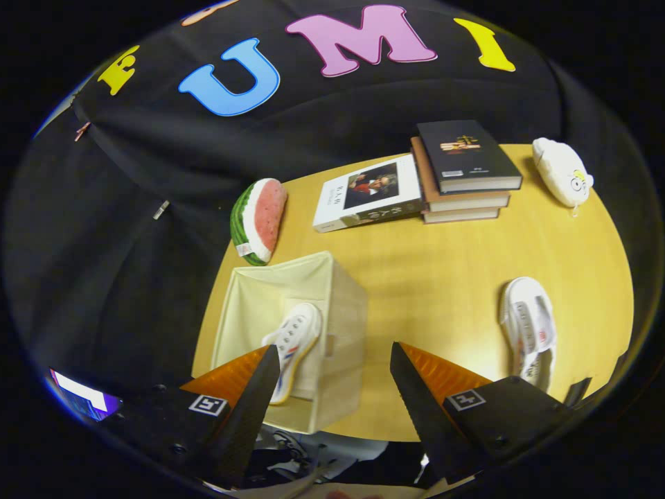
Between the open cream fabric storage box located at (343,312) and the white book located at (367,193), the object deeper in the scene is the white book.
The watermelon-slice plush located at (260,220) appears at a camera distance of 58.7 cm.
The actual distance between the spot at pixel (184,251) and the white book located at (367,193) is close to 89.6 cm.
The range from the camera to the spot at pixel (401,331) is 36.4 cm.
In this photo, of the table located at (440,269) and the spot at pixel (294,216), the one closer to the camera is the table located at (440,269).
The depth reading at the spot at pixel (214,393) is 7.4 cm.
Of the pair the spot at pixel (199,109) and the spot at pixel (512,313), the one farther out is the spot at pixel (199,109).
